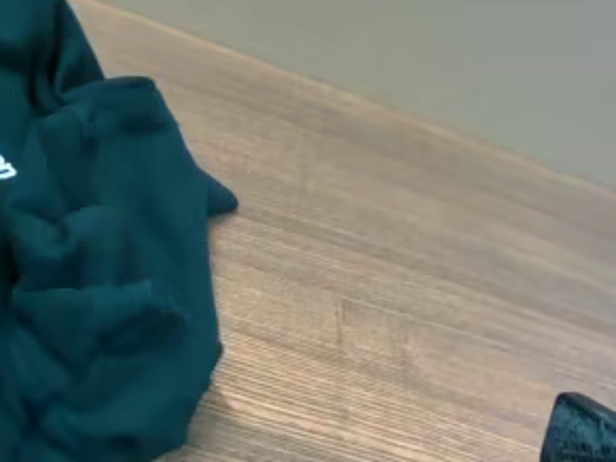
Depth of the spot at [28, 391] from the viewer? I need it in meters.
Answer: 0.230 m.
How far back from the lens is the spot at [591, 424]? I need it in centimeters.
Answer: 9.1 cm.
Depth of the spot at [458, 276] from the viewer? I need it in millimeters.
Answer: 451 mm.
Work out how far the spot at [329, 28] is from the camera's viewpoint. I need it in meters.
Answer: 0.589 m.
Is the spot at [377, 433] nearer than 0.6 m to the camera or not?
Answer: Yep.
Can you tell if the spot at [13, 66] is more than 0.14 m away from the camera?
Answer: Yep.
